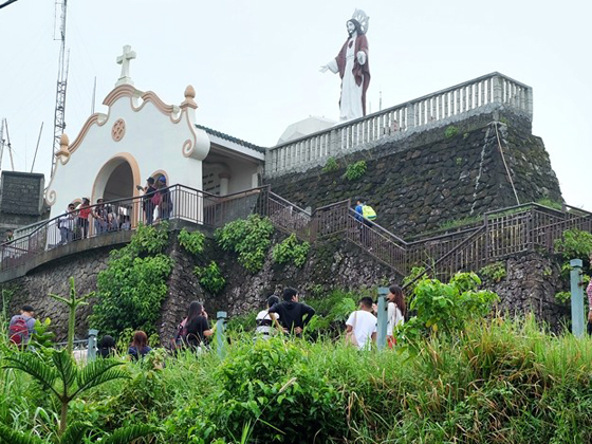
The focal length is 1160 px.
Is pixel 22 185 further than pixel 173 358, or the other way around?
pixel 22 185

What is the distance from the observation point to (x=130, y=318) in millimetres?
22793

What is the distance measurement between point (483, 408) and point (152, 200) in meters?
16.3

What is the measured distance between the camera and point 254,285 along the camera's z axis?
23.0 m

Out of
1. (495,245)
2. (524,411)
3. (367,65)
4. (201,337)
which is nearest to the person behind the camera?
(524,411)

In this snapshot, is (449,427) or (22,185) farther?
(22,185)

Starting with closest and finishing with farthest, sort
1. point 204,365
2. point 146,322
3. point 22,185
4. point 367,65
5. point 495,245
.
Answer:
point 204,365, point 495,245, point 146,322, point 367,65, point 22,185

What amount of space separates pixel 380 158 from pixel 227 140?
161 inches

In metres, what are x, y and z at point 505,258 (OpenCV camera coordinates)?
(3.30, 0.57, 18.21)

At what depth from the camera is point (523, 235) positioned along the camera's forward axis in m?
18.1

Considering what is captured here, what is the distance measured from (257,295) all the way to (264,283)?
27 centimetres

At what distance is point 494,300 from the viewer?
10478 millimetres

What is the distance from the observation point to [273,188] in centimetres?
2814

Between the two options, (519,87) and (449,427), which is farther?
(519,87)

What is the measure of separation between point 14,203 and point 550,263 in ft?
81.7

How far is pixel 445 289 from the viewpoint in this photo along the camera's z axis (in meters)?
10.3

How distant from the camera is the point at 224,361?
10.6 metres

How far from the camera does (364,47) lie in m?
29.2

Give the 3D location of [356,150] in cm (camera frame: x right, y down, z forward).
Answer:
(139, -163, 2646)

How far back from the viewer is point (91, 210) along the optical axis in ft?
85.9

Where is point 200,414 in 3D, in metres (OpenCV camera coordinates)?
(-0.83, 1.68, 10.11)

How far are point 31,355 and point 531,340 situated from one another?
13.9 ft

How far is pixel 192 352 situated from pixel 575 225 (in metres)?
8.21
